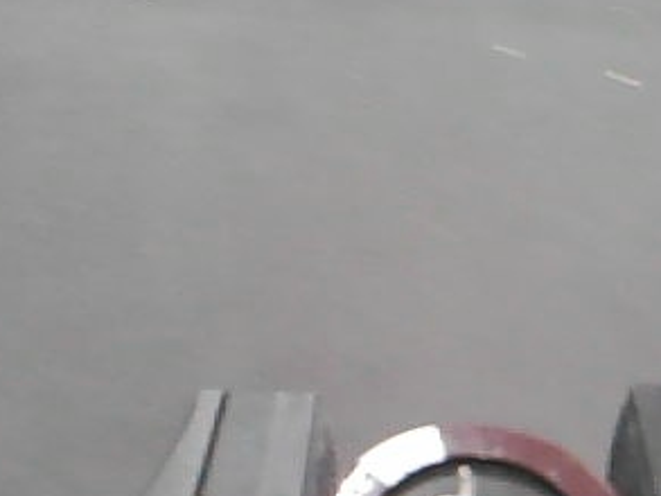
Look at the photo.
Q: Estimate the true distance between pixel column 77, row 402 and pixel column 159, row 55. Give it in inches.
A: roughly 12.8 in
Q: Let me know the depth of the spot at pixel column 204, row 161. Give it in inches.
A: roughly 28.8 in
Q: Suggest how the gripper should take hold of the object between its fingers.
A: Gently, by its opposite outer sides
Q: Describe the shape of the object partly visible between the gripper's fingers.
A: Round, like a ring
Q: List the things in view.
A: A dark red and white ring-shaped object, two dark gripper fingers, and a plain grey surface with a couple of small pale marks.
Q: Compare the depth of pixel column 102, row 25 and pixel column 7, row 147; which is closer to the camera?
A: pixel column 7, row 147
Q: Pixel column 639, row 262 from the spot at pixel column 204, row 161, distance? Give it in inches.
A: roughly 11.2 in
